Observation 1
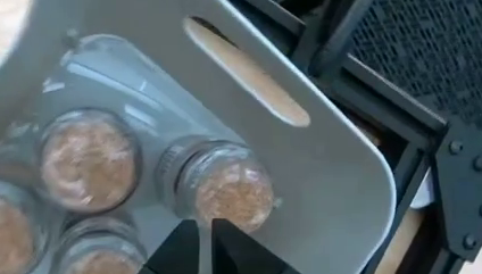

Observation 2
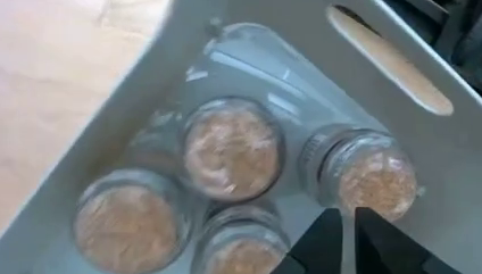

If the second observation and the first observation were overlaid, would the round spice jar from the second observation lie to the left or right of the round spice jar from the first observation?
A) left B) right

B

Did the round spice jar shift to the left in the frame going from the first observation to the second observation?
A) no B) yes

A

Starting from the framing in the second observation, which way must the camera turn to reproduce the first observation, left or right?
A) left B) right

B

